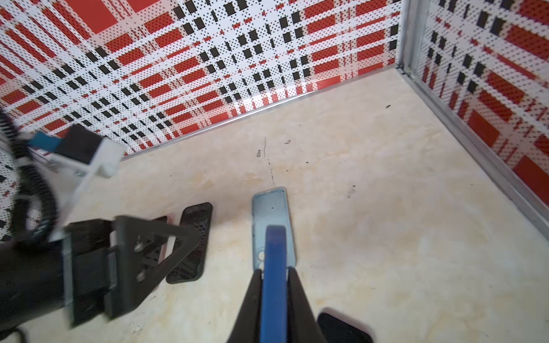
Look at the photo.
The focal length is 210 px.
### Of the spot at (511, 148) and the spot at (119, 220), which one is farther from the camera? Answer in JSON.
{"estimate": "spot at (511, 148)"}

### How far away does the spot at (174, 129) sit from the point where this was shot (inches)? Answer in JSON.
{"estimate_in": 27.8}

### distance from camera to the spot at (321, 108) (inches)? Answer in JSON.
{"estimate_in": 20.7}

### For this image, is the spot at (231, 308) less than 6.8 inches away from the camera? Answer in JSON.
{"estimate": false}

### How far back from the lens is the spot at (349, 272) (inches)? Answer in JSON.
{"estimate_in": 12.2}

